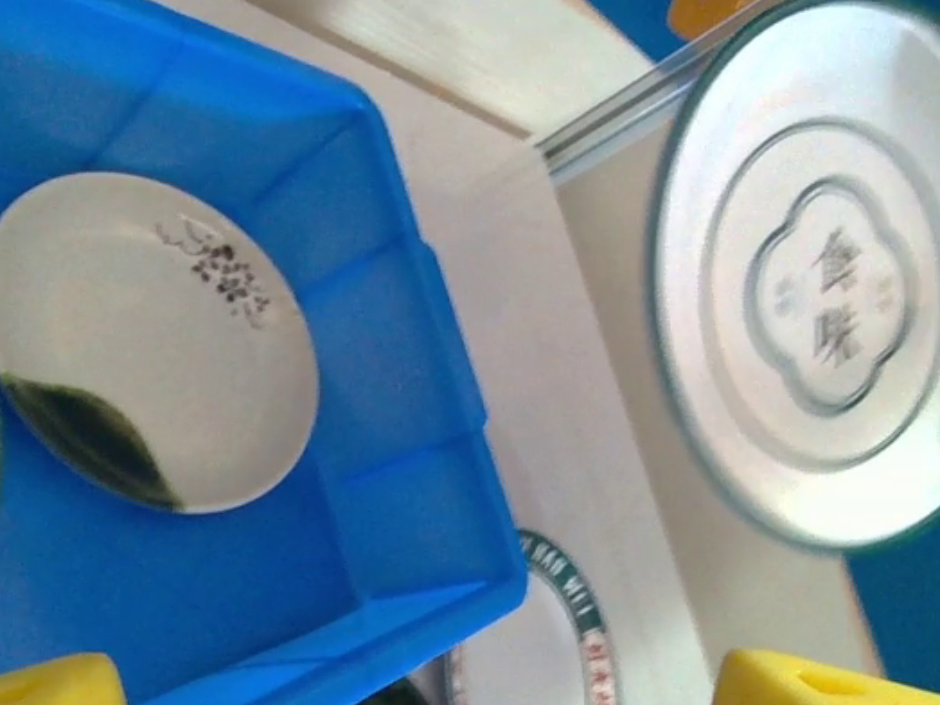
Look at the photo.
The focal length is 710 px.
Query: Edge to edge, how wide is the cream plate at x=146, y=335? (Unit: meters)
Result: 0.149 metres
Query: For this image, determine the depth of the cream plate at x=146, y=335. (Unit: meters)
Result: 0.304 metres
Query: How far away does the blue plastic bin sit from the point where this was shot? (Unit: meters)
Result: 0.304 metres
Query: Compute the norm of the vector from the cream plate at x=146, y=335 to the blue plastic bin at x=254, y=619. (Unit: meters)
Result: 0.131 metres
